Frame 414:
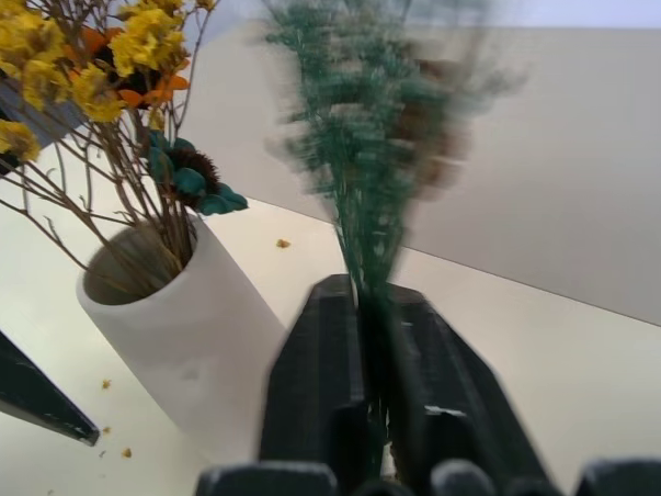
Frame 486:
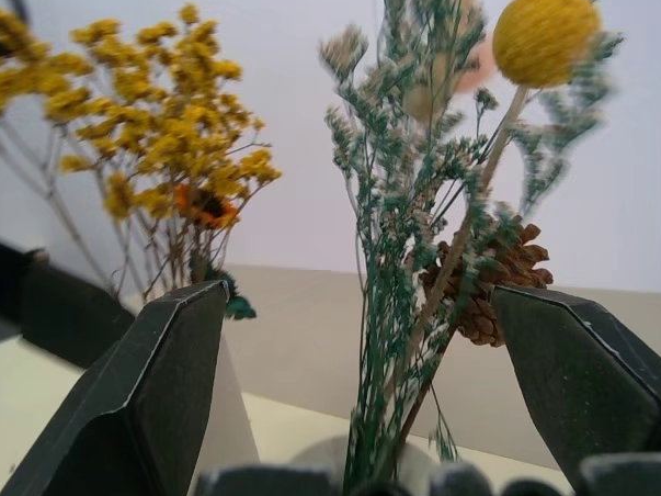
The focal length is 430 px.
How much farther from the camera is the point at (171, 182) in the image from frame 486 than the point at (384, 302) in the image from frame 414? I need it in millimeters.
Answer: 119
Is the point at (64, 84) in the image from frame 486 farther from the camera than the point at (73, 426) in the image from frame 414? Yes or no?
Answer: yes
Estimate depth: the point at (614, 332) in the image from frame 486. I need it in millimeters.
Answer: 69
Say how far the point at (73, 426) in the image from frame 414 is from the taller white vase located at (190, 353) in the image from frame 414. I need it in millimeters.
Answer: 68
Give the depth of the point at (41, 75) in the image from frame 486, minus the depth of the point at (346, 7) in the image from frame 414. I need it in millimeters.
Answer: 92
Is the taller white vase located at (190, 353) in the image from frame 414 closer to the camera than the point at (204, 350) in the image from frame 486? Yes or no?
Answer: no
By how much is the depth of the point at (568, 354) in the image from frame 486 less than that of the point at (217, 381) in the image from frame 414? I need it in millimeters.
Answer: 131
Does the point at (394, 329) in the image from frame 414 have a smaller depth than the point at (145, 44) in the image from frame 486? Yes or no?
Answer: yes
